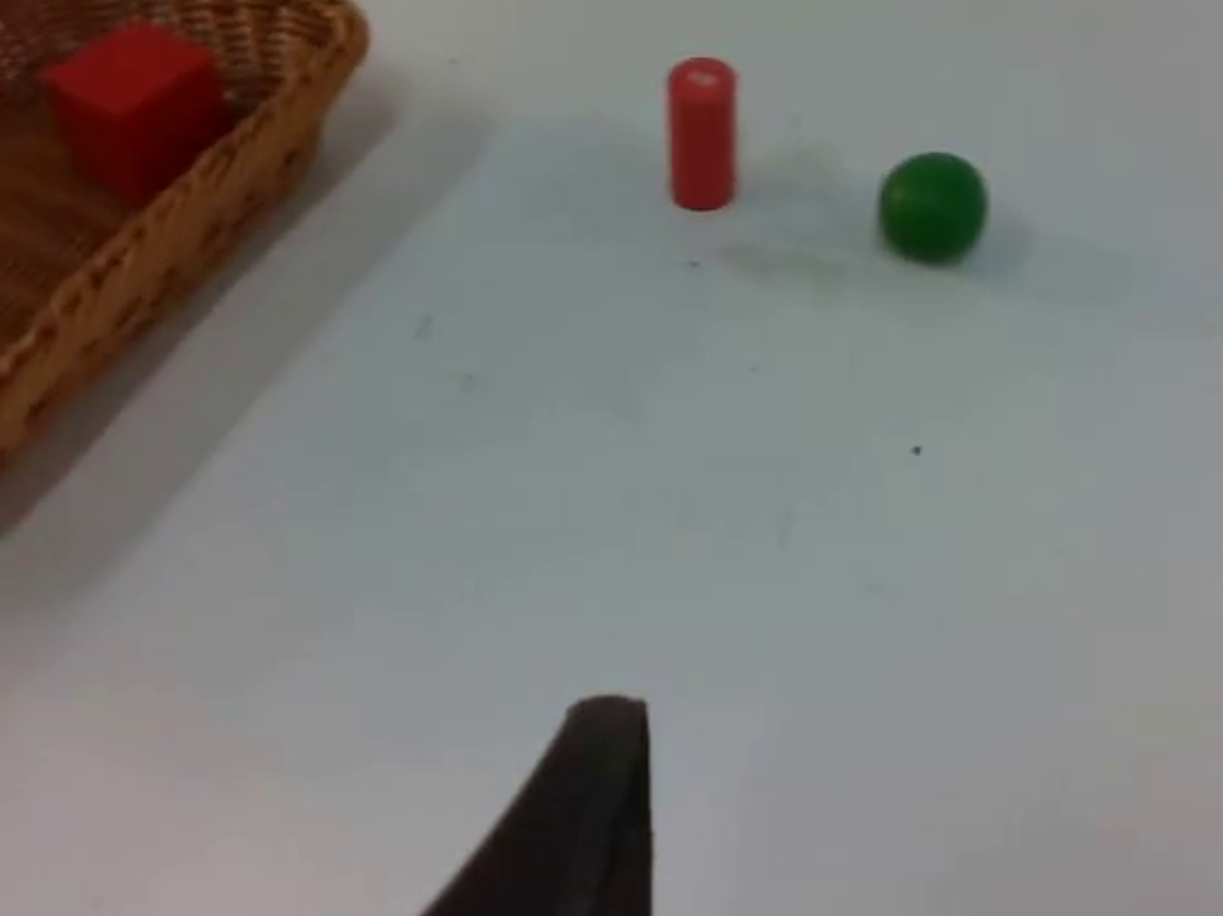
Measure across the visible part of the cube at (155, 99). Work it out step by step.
Actual size ~ 7.3 cm
Edge pixels: (69, 152), (215, 64)
Size in the image = sqrt((215 - 69)**2 + (152 - 64)**2) = 170 px
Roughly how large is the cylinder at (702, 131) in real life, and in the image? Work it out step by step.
Actual size ~ 6.5 cm
Edge pixels: (702, 58), (702, 211)
Size in the image = 211 - 58 = 153 px
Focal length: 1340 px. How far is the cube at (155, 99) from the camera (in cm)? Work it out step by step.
Distance from the camera = focal length * actual size / size in the image = 1340 * 7.3 / 170 = 57.5 cm
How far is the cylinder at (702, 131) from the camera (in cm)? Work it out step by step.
Distance from the camera = focal length * actual size / size in the image = 1340 * 6.5 / 153 = 56.9 cm
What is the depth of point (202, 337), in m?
0.539
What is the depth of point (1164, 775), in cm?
41.1
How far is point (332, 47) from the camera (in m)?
0.559
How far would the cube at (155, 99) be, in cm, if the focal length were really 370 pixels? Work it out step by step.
Distance from the camera = focal length * actual size / size in the image = 370 * 7.3 / 170 = 15.9 cm
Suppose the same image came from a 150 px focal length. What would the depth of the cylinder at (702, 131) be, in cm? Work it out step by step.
Distance from the camera = focal length * actual size / size in the image = 150 * 6.5 / 153 = 6.4 cm
